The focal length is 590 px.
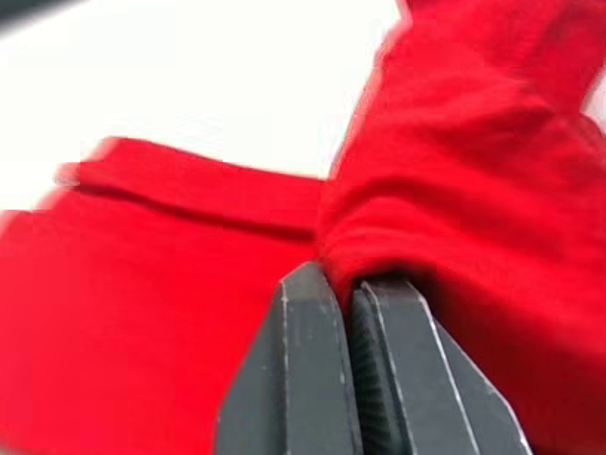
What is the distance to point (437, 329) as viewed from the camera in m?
0.071

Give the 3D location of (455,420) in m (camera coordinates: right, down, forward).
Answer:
(0.016, 0.020, 0.061)

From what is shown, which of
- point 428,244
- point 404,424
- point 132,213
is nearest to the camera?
point 404,424

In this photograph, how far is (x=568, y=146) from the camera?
12.3 cm

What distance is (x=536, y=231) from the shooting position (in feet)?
0.360

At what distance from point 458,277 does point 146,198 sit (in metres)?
0.186

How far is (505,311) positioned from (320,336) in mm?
35

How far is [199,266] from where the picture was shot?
0.701 ft

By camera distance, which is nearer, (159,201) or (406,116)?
(406,116)

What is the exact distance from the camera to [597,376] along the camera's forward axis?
0.091 meters

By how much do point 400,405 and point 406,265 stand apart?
0.024 m

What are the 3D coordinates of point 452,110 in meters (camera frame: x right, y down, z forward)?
(0.031, -0.024, 0.123)

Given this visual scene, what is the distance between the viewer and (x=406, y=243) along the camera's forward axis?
88 millimetres

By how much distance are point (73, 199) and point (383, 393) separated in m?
0.216

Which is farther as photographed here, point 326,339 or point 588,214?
point 588,214

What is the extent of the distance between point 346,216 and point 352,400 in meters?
0.045

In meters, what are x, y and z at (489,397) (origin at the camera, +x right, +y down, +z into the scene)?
(0.020, 0.019, 0.065)

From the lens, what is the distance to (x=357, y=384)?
73mm

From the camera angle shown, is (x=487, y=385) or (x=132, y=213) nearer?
(x=487, y=385)

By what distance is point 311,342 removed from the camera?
0.068m

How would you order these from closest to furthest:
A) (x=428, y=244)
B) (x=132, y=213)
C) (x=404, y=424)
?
1. (x=404, y=424)
2. (x=428, y=244)
3. (x=132, y=213)

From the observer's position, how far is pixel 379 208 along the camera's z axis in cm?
10.0

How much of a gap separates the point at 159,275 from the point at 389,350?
154 mm
